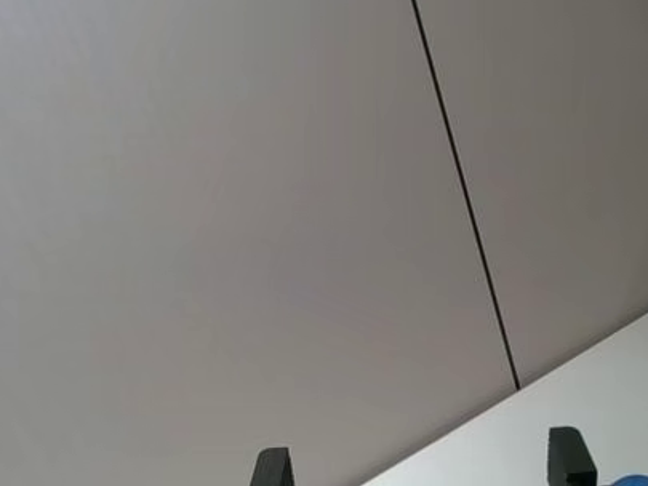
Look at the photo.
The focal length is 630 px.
Nearer to camera: the point at (12, 181), or the point at (549, 291)? The point at (12, 181).
Length of the straight line joining the point at (12, 181) and the point at (508, 336)? In cm, please. 42.0 cm.
Depth-wise, the point at (508, 336) or the point at (244, 120): which comes first? The point at (244, 120).
Could you check if the point at (304, 462) is closer to the camera than 20 cm? No.
